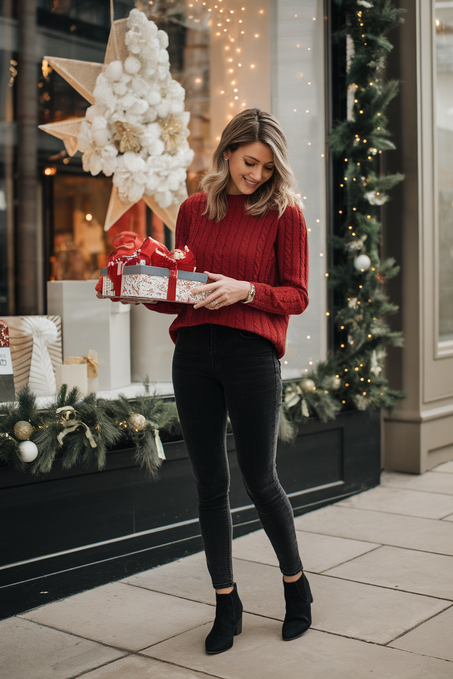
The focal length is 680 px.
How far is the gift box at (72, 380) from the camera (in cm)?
305.5
